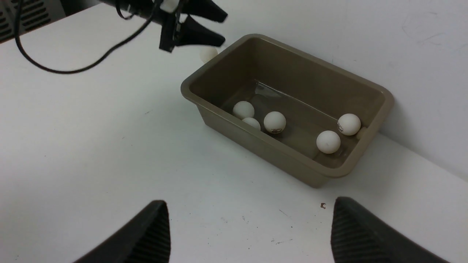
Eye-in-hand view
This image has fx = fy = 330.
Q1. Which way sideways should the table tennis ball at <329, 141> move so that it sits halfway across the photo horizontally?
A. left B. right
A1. A.

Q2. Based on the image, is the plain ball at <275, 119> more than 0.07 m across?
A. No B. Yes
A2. A.

